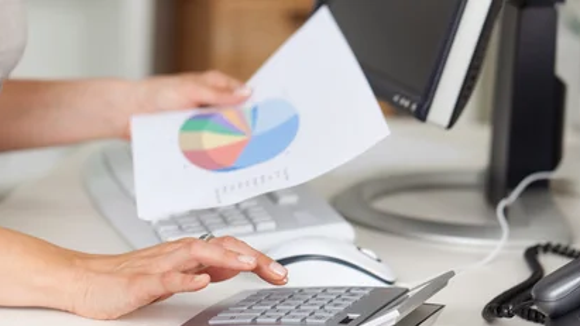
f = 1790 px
The computer keyboard and the calculator: which of them is farther from the lens?
the computer keyboard
Roughly how far is the computer keyboard seen at column 220, row 222 from the monitor stand seen at column 452, row 205 in the actual scene?
approx. 0.9 feet
Can you tell how far the monitor stand seen at column 452, row 205 is from the camera?
approx. 5.3 feet
